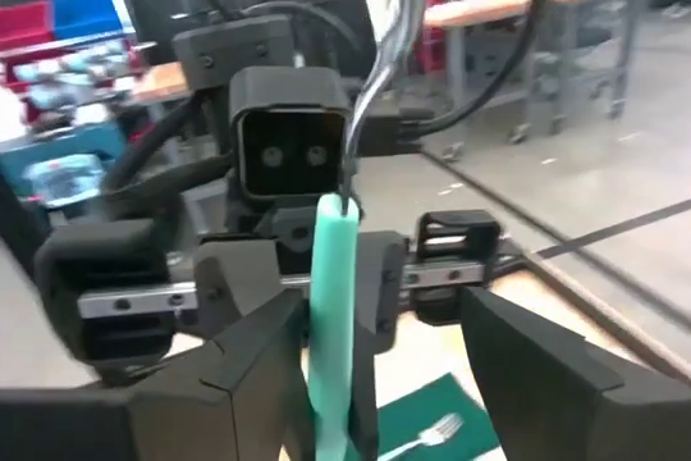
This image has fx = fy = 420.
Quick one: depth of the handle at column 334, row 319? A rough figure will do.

approx. 10 cm

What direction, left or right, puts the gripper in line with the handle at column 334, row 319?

left

